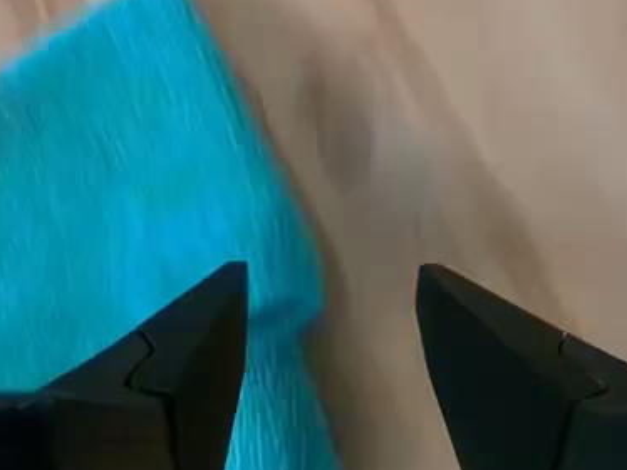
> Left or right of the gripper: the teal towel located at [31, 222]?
Left
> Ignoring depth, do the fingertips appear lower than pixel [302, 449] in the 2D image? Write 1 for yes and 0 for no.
0
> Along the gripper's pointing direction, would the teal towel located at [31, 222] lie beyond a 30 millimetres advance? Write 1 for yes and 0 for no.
1
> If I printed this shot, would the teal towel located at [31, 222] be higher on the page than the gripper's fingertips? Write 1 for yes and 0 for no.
1
